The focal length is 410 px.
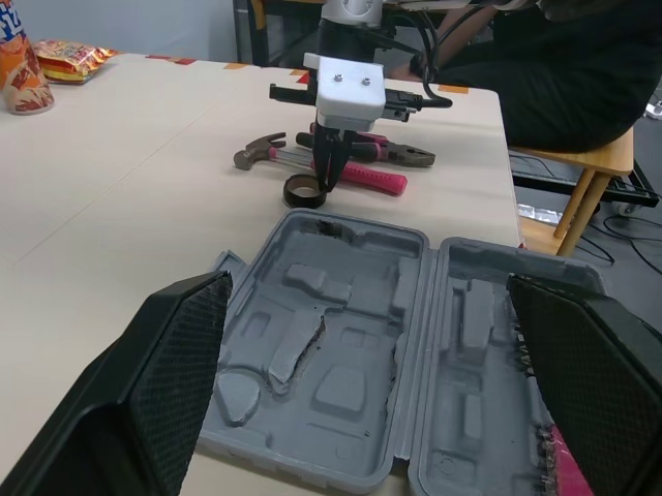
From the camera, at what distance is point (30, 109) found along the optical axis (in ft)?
1.72

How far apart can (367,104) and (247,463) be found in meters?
0.23

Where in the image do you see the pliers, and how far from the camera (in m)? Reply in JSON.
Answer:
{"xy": [404, 156], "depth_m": 0.443}

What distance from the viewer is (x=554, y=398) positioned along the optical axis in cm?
8.1

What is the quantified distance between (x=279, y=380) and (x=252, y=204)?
0.20 meters

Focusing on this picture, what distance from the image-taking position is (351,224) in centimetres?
33.6

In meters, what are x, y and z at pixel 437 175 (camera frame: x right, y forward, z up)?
(0.105, 0.432, 0.078)

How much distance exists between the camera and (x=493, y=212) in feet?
1.25

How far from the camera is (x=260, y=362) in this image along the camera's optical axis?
0.781 ft

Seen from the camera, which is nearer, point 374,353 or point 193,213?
point 374,353

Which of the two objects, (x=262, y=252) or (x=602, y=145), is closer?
(x=262, y=252)

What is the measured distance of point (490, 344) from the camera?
0.26 metres

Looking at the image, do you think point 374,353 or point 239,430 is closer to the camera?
point 239,430

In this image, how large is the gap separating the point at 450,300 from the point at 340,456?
12.8cm

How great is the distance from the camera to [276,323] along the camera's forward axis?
0.855ft

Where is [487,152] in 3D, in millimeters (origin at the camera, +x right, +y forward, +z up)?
(174, 474, 112)

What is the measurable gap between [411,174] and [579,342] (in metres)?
0.38

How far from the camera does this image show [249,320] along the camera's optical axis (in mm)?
262
